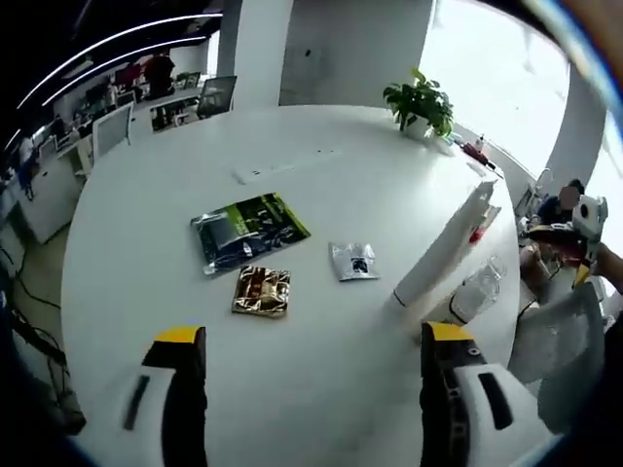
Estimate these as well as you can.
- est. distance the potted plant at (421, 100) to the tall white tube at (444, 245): 35.2 in.
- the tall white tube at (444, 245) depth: 5.4 in.
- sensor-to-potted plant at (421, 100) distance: 27.0 in.
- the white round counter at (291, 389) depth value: 6.1 in.
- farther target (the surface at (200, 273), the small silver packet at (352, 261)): The small silver packet at (352, 261).
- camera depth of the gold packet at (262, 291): 8.8 in.
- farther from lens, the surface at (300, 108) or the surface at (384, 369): The surface at (300, 108).
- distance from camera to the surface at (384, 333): 8.1 in.
